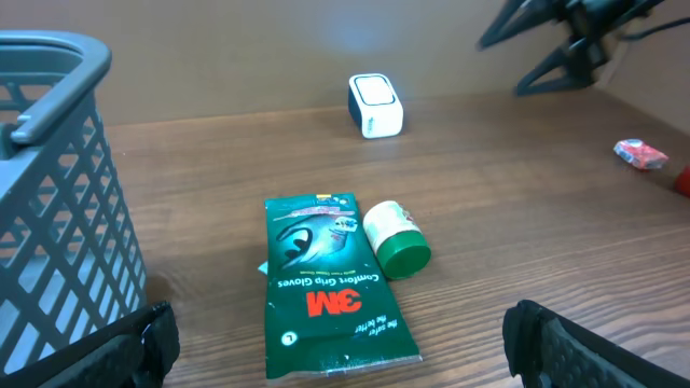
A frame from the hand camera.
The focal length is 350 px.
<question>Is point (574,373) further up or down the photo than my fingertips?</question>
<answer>down</answer>
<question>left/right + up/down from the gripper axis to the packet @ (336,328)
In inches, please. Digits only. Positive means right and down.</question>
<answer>[-0.4, 7.6]</answer>
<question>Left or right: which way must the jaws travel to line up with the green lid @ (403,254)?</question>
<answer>right</answer>
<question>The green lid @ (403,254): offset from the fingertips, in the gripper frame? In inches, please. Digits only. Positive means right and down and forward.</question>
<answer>[2.7, 7.0, 10.9]</answer>
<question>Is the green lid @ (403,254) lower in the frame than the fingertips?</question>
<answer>no</answer>
